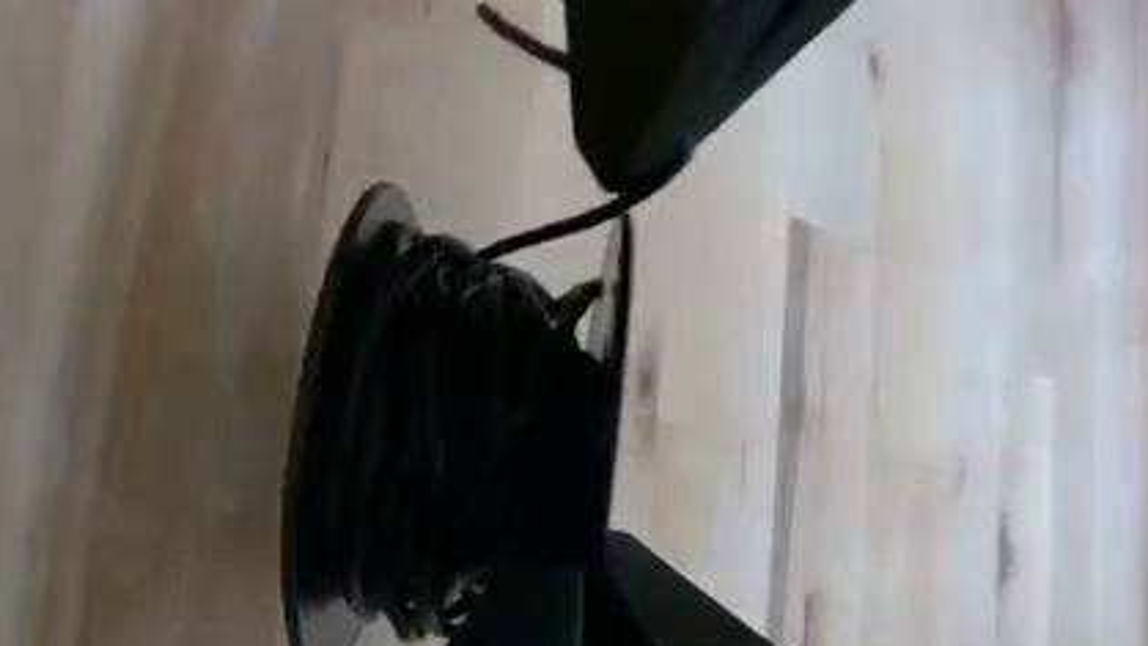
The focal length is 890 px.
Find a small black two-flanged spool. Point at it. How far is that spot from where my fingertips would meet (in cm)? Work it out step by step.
Where the fingertips would meet: pixel (587, 563), depth ~ 10.9 cm
Small black two-flanged spool: pixel (396, 548), depth ~ 9.2 cm
Forward = object depth - fingertip depth = 9.2 - 10.9 = -1.7 cm
Right of the fingertips ~ -2.1 cm
Down from the fingertips ~ -0.4 cm
Straight-line distance = sqrt(forward**2 + right**2 + down**2) = sqrt((-1.7)**2 + (-2.1)**2 + (-0.4)**2) = 2.7 cm
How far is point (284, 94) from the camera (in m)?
0.152
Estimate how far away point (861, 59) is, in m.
0.264
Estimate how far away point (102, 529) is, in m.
0.132
